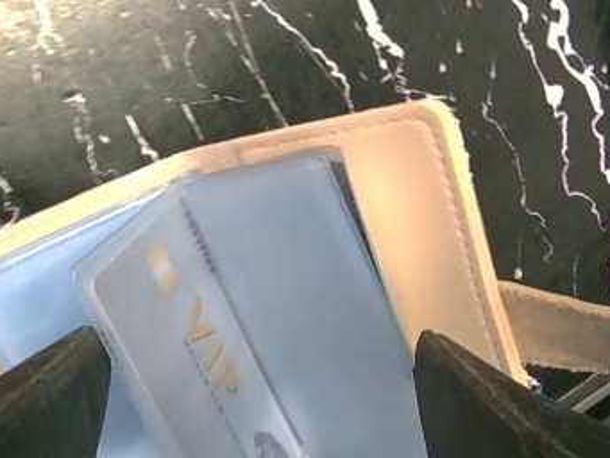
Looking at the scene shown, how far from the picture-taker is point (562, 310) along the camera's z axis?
135 mm

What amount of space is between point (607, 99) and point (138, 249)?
0.560 feet

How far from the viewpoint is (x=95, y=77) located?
182mm

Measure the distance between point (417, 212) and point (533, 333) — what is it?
34 millimetres

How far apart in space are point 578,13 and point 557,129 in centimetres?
3.7

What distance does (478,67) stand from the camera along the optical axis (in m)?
0.223

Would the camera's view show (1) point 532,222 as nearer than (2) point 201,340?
No

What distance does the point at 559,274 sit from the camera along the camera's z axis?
24.7 cm

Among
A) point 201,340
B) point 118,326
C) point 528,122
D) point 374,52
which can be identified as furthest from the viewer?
point 528,122

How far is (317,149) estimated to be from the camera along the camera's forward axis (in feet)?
0.503

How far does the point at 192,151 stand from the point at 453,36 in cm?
8.8

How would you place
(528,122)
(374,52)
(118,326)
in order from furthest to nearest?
(528,122) → (374,52) → (118,326)

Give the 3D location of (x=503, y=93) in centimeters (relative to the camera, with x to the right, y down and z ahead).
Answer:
(6.3, -4.3, 22.8)

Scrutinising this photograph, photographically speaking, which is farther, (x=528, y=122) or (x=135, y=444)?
(x=528, y=122)

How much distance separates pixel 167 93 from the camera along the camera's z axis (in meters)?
0.189

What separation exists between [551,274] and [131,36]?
15.9cm

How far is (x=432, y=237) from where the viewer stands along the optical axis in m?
0.144

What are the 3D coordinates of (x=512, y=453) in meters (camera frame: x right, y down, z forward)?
(0.027, 0.030, 0.092)

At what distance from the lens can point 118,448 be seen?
0.185 metres

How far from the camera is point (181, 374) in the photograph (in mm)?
158

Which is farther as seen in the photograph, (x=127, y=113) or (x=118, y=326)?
(x=127, y=113)

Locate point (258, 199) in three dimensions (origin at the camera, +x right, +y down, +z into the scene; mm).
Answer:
(-11, -7, 167)
